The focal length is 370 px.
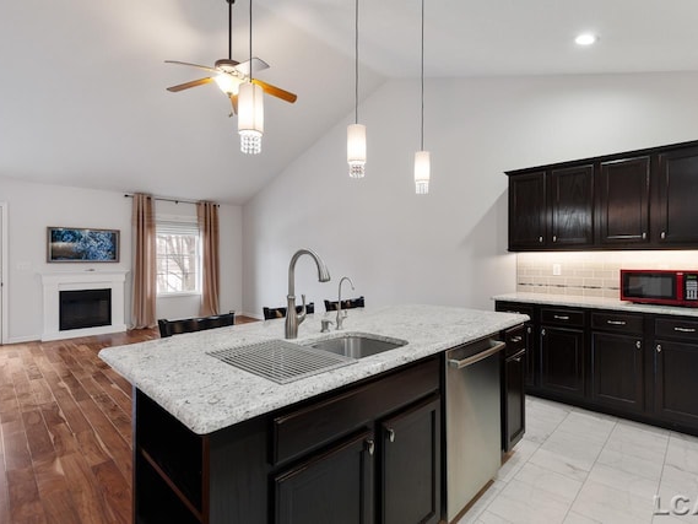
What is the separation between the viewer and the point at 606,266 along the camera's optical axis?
346cm

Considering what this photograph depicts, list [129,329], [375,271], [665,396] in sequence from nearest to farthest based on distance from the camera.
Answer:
[665,396]
[375,271]
[129,329]

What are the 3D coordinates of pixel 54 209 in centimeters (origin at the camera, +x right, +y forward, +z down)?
(-466, 586, -83)

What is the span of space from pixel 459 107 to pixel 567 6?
2.05 m

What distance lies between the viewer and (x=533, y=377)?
338cm

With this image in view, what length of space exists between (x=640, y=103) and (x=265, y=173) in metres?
5.41

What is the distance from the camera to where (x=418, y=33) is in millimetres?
3302

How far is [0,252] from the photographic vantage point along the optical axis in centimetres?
542

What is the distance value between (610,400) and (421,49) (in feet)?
11.6

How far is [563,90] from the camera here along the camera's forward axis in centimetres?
372

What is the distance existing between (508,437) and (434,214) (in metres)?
2.96

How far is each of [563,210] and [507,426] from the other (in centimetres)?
214

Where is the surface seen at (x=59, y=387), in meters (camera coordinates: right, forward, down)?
(-2.90, 3.71, 1.26)

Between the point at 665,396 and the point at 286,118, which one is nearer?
the point at 665,396

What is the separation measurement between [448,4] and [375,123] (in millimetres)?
2697

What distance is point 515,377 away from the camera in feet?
7.57

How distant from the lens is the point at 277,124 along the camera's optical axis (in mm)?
5444

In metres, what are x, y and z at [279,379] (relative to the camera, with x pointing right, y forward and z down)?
(-0.22, 1.18, 0.38)

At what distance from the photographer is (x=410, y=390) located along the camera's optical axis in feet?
5.05

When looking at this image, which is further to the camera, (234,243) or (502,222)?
(234,243)

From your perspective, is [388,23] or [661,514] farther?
[388,23]

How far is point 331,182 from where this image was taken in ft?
19.5

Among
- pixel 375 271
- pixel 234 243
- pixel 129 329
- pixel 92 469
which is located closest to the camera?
pixel 92 469
